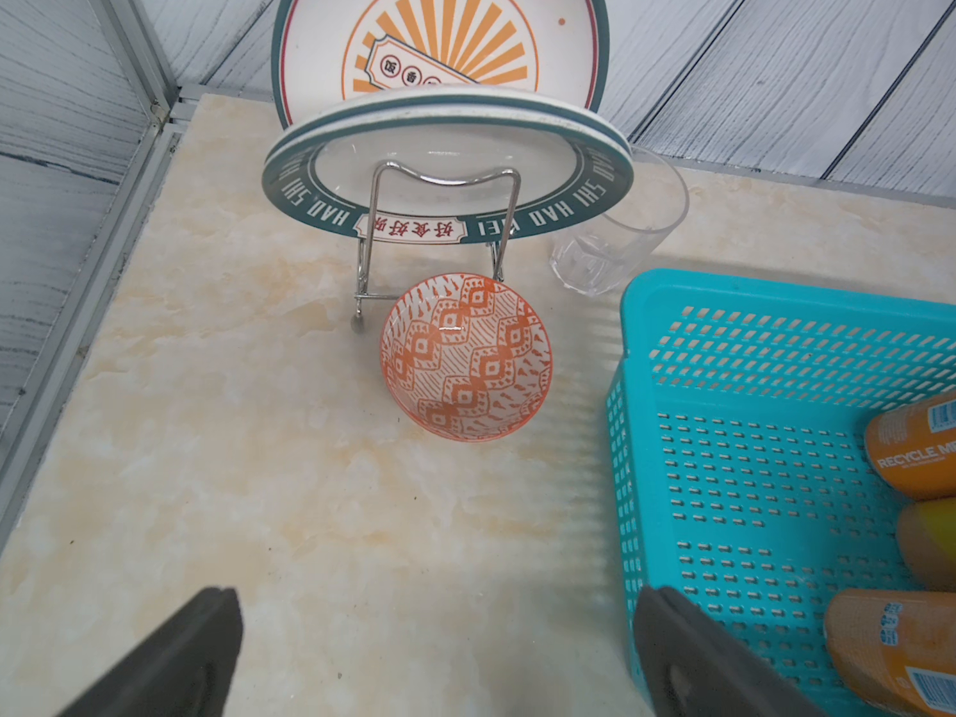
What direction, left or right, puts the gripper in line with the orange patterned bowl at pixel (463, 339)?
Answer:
right
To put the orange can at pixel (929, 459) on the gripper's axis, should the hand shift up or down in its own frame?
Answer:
down
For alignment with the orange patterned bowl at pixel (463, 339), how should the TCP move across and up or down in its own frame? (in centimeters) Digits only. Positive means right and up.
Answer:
[3.0, -5.3]
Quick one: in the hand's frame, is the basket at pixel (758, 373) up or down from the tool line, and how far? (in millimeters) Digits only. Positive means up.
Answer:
-66
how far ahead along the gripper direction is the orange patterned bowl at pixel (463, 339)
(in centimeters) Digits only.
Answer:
24.0
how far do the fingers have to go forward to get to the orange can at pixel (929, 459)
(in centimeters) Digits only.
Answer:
17.1
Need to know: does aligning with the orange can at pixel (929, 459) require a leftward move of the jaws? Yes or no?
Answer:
no
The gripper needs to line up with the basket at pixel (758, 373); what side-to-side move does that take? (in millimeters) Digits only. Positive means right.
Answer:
245
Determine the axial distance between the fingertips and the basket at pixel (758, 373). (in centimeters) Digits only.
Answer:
21.5
